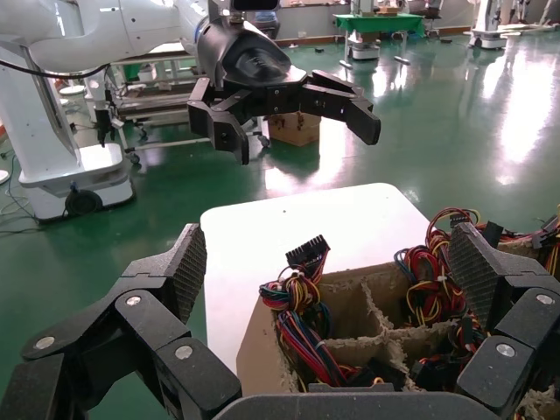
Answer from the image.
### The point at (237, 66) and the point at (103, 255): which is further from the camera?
the point at (103, 255)

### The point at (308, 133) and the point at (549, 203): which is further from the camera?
the point at (308, 133)

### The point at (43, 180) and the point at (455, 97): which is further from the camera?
the point at (455, 97)

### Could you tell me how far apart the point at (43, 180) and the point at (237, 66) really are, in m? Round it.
2.1 meters

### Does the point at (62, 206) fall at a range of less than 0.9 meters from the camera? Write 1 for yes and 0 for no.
0

